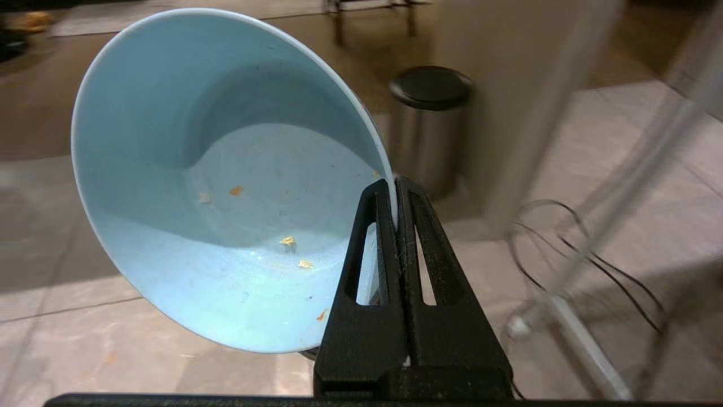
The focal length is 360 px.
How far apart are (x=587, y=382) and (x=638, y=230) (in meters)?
0.480

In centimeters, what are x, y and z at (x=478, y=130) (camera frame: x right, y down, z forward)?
(29.3, -19.1, 94.1)

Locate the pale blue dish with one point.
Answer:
(214, 186)

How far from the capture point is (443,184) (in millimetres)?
1006

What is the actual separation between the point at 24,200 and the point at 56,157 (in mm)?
197

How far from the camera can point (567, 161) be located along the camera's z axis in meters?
1.153

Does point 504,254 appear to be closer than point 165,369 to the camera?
No

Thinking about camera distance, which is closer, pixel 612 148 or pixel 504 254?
pixel 504 254

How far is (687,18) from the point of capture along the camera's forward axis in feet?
6.187

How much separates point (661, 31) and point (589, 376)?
1893 mm

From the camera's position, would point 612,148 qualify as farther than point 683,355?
Yes

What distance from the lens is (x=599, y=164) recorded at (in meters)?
1.145

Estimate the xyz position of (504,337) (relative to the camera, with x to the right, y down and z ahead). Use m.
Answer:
(0.301, 0.287, 0.789)

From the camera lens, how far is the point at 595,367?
602 mm

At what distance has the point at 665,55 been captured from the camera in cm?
161.6

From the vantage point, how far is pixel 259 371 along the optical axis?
29.21 inches

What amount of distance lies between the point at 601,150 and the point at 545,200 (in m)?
0.331

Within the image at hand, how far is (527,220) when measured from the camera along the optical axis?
3.281ft
